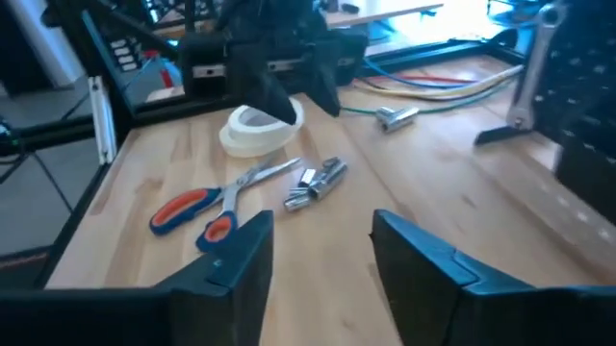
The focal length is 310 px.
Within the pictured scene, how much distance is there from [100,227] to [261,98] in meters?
0.269

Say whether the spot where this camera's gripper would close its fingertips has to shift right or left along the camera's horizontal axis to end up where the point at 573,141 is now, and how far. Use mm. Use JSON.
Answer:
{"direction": "right", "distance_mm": 165}

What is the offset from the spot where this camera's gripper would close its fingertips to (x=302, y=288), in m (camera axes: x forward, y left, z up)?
(0.170, 0.014, -0.086)

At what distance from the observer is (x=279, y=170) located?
1.373 feet

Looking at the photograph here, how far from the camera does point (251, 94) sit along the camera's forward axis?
28.5cm

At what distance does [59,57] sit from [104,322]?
15.021 feet

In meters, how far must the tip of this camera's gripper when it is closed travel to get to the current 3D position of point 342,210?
0.243

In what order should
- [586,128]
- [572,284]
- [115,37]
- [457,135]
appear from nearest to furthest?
[586,128] < [572,284] < [457,135] < [115,37]

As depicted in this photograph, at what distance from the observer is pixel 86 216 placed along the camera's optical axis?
0.401 meters

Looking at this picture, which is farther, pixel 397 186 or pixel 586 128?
pixel 397 186

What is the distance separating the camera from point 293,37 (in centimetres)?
29.8

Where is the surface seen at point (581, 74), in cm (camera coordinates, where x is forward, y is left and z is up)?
(30.9, -27.2, 9.5)

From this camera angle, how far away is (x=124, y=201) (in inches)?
16.36

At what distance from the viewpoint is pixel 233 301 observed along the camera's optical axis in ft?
0.200

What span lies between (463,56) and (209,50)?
0.574 m

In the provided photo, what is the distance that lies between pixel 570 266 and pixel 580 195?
9.0 centimetres

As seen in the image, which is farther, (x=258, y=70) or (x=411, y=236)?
(x=258, y=70)

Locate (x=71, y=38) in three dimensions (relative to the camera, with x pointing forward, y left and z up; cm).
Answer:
(48.2, 36.4, 20.4)

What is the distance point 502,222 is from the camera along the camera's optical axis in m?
0.306

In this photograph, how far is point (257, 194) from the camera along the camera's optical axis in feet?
1.277

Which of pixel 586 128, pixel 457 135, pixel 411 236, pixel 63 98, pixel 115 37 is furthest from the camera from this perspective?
pixel 63 98

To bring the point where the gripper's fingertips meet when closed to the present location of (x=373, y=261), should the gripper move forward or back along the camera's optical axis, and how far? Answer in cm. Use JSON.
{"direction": "forward", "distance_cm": 18.2}

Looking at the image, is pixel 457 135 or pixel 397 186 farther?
pixel 457 135

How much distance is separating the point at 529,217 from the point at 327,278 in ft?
0.679

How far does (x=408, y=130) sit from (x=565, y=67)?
18.7 centimetres

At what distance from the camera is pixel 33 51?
11.085ft

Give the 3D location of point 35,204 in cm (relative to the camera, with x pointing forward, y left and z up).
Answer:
(178.3, 155.6, -19.3)
